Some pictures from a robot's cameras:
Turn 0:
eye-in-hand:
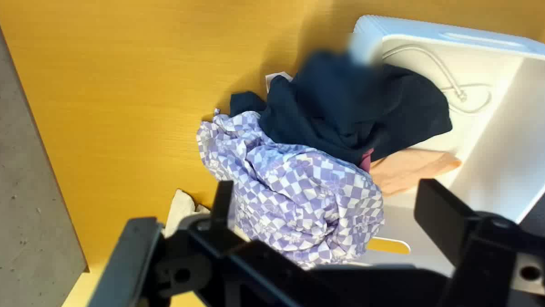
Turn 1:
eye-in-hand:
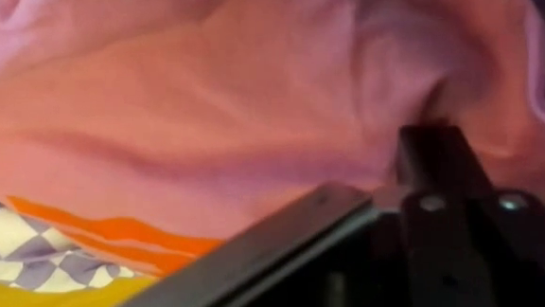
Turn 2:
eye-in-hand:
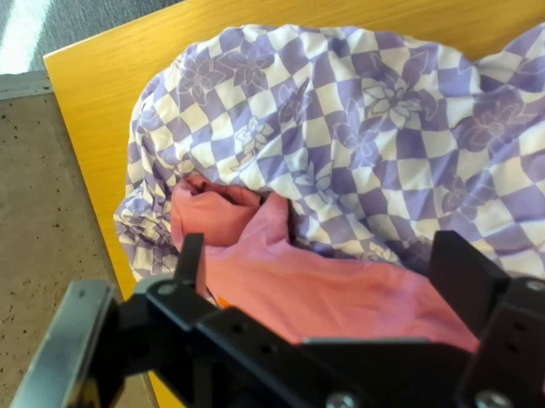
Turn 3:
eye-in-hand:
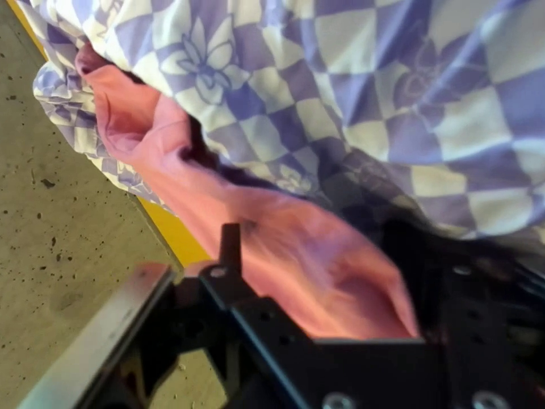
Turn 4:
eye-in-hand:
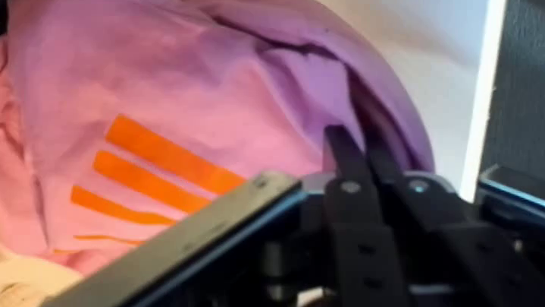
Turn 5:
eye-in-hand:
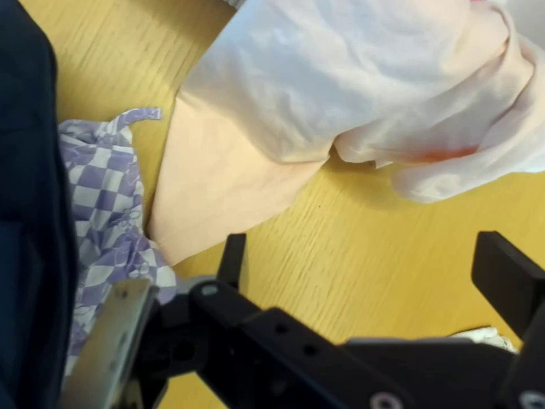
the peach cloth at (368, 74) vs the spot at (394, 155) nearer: the peach cloth at (368, 74)
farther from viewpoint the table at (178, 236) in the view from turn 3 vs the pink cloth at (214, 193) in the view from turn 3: the table
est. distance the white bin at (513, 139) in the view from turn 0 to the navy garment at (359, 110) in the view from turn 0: 12.0 inches
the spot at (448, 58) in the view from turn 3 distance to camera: 3.8 inches
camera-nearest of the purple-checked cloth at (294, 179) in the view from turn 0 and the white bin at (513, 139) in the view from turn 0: the purple-checked cloth
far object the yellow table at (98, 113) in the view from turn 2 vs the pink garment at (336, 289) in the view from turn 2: the yellow table
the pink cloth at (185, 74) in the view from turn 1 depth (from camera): 6.6 inches
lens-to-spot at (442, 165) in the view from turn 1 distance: 5.3 inches
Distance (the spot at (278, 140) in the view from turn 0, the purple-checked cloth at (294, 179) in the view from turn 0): 2.8 inches
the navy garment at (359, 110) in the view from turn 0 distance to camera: 16.8 inches
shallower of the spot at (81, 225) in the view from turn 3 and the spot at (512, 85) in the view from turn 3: the spot at (512, 85) in the view from turn 3
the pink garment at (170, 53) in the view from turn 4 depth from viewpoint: 6.9 inches
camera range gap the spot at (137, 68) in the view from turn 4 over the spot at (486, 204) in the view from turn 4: 2.0 inches
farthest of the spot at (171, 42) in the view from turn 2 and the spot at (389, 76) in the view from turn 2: the spot at (171, 42) in the view from turn 2
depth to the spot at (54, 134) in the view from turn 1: 7.3 inches
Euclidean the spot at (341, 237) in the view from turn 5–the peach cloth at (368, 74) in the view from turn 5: 7.2 inches
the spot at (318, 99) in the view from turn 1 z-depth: 6.4 inches
